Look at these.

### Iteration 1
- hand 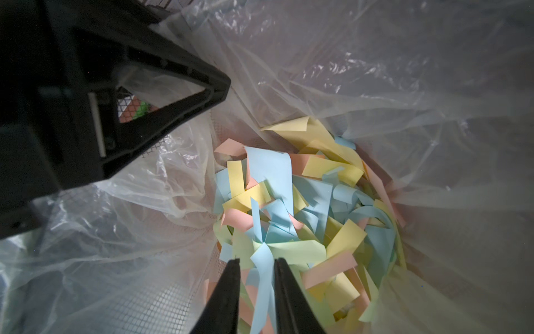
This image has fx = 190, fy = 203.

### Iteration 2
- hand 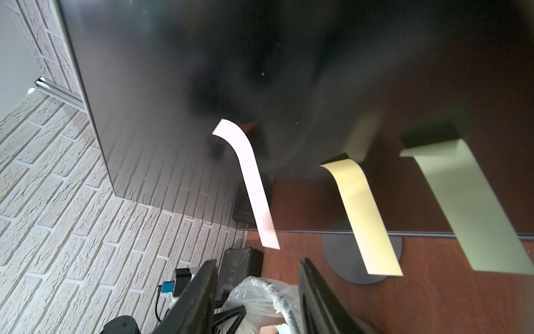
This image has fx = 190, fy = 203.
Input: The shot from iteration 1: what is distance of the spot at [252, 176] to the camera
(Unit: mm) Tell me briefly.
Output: The depth is 181 millimeters.
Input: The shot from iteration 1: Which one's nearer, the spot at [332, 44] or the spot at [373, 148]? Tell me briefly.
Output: The nearer one is the spot at [332, 44].
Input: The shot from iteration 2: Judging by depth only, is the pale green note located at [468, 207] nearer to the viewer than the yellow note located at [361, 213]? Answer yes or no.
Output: Yes.
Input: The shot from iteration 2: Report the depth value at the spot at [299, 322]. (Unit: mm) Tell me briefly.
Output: The spot at [299, 322] sits about 226 millimeters away.
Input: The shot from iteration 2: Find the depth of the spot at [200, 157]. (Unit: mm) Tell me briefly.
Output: 160 millimeters or so.
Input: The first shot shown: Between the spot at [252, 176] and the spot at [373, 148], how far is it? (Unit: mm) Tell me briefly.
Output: That's roughly 103 millimeters.
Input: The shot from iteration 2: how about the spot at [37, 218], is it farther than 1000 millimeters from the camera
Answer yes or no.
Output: No.
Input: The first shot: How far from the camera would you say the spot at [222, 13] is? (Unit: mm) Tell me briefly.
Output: I'd say 96 millimeters.
